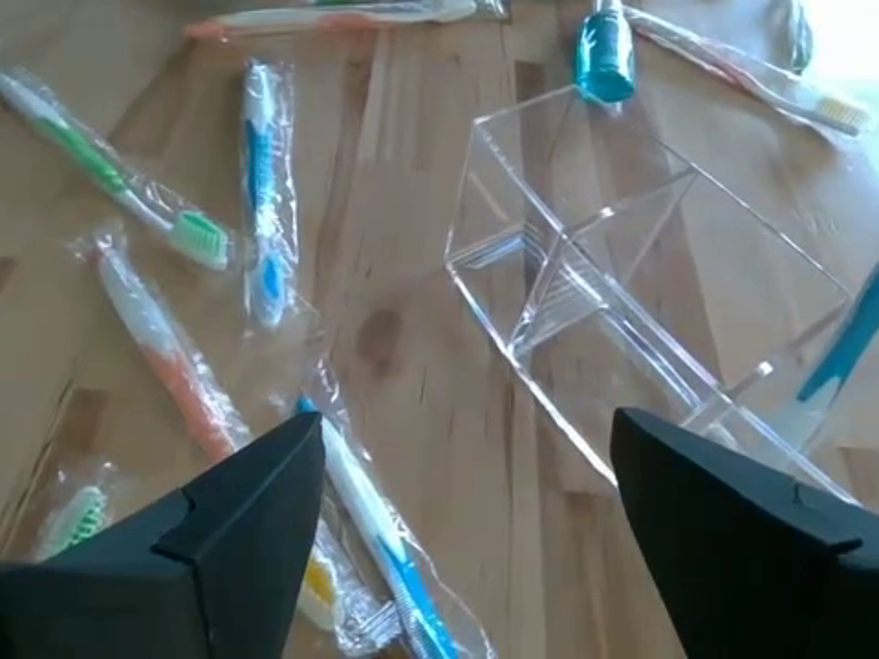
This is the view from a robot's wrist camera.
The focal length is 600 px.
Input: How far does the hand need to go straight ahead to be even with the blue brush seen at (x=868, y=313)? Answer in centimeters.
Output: 7.1
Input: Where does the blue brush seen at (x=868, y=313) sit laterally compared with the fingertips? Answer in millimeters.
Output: right by 124
